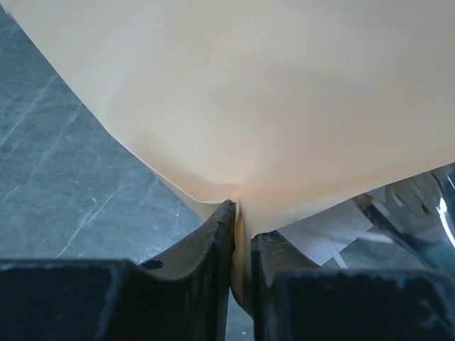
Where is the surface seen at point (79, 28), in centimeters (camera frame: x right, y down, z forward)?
(-11.5, -11.1, 25.0)

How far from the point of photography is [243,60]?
0.693 feet

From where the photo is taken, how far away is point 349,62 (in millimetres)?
195

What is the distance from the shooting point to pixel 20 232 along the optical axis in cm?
29.9

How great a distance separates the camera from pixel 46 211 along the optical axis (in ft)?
0.97

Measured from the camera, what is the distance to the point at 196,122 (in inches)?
8.38

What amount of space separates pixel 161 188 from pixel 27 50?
17.1 cm

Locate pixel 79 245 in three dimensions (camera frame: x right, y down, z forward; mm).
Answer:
(-136, 69, 294)

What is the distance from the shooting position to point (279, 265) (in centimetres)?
7.3

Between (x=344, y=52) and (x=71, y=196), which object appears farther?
(x=71, y=196)

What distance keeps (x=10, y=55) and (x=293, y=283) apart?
34.6cm

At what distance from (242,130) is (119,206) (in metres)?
0.15

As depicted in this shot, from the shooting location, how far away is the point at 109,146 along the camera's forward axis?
0.937 feet

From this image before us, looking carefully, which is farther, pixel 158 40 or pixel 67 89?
pixel 67 89

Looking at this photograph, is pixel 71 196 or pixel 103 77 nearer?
pixel 103 77

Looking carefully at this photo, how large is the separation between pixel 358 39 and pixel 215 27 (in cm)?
9.9

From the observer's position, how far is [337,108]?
0.634 ft

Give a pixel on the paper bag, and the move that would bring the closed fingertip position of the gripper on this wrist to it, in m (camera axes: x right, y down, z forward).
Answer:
(309, 92), offset (0.047, -0.070, 0.049)
